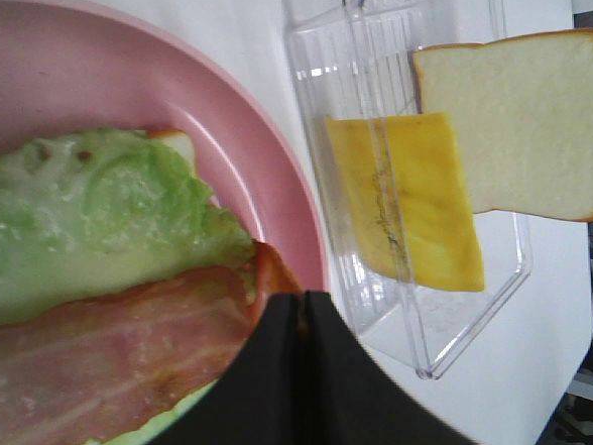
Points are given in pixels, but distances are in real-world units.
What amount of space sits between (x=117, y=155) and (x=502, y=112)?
0.216 m

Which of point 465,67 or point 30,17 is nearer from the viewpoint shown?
point 30,17

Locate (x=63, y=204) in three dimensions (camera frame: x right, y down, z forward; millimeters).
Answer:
(-68, -5, 146)

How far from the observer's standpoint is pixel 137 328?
162mm

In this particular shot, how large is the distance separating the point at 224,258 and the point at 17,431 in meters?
0.082

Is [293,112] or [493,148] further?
[493,148]

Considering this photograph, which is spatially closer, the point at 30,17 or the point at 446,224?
the point at 30,17

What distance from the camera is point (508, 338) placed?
0.444m

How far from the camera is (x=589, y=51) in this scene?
242 mm

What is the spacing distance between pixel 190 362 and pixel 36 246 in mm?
65

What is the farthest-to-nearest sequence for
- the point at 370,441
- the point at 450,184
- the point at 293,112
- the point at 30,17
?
1. the point at 293,112
2. the point at 450,184
3. the point at 30,17
4. the point at 370,441

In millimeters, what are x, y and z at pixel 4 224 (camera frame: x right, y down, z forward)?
(-78, 0, 134)

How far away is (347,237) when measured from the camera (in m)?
0.268

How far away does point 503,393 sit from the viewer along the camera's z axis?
17.59 inches

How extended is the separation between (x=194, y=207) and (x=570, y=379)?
21.77 inches

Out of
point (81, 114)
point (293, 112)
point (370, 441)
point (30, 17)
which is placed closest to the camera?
point (370, 441)

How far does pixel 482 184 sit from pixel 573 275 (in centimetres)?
32.2

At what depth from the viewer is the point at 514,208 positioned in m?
0.298

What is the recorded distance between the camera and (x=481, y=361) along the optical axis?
0.411 metres

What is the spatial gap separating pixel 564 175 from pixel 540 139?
0.076ft

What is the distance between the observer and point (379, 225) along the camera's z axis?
0.777 ft

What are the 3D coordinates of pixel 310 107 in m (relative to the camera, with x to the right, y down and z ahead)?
(0.007, -0.058, 0.249)

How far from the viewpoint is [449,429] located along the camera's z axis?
0.222ft
